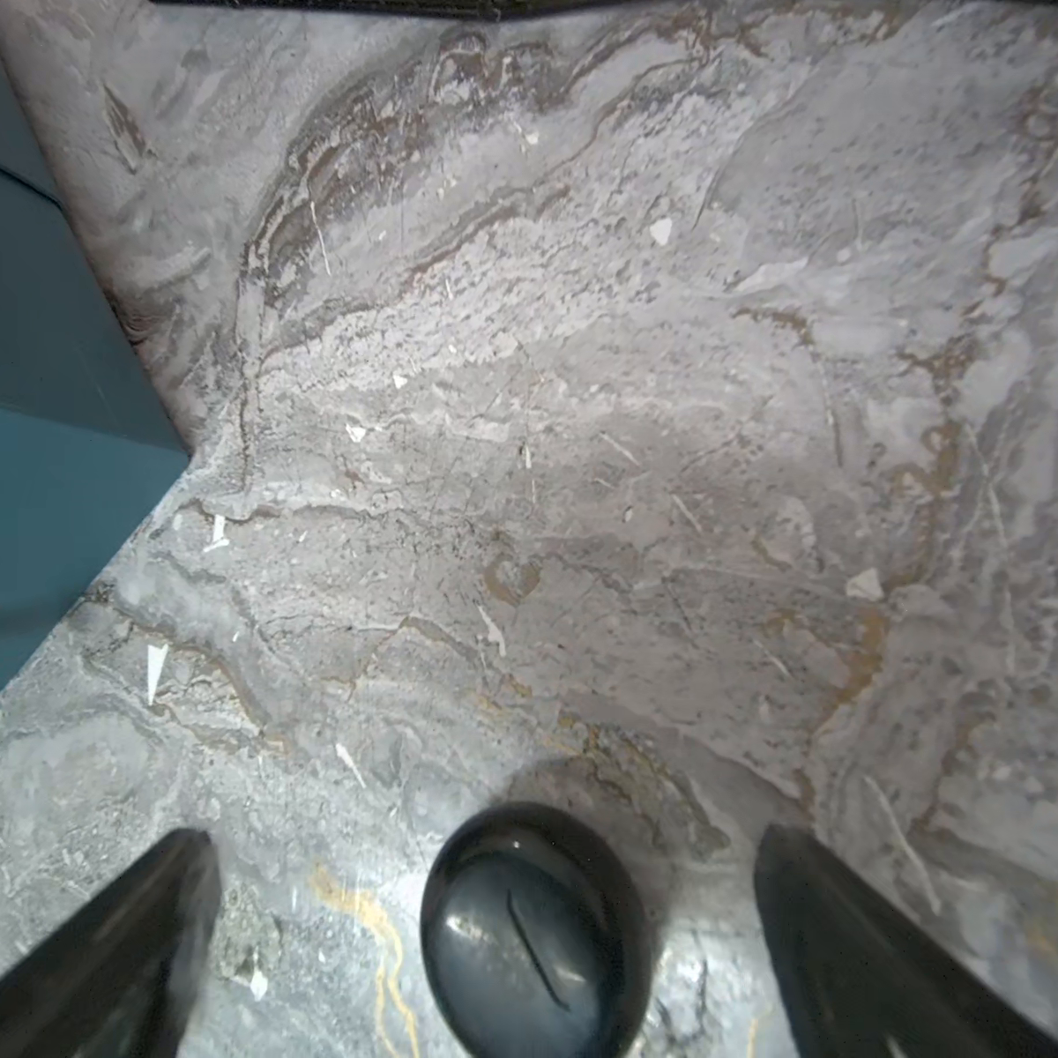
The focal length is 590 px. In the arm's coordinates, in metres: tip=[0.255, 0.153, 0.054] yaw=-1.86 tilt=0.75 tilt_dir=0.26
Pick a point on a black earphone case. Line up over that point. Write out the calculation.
Black earphone case: at (537, 928)
Spot straight below the gripper: (582, 789)
Offset right in the image ≈ -0.003 m
Offset up in the image ≈ -0.021 m
Image right, in the arm's axes = (cos(yaw), sin(yaw)) = (cos(-1.86), sin(-1.86)) = (-0.285, -0.958)
Image up, in the arm's axes = (-sin(yaw), cos(yaw)) = (0.958, -0.285)
Move = offset right × image right + offset up × image up = -0.003 × (-0.285, -0.958) + (-0.021) × (0.958, -0.285) = (-0.019, 0.009) m
Goal = tip + move = (0.255, 0.153) + (-0.019, 0.009) = (0.236, 0.162) m
Length of the move = √((-0.019)² + 0.009²) = 0.021 m
Already lined up (within 0.02 m)? 0.021 ≥ 0.02, so no
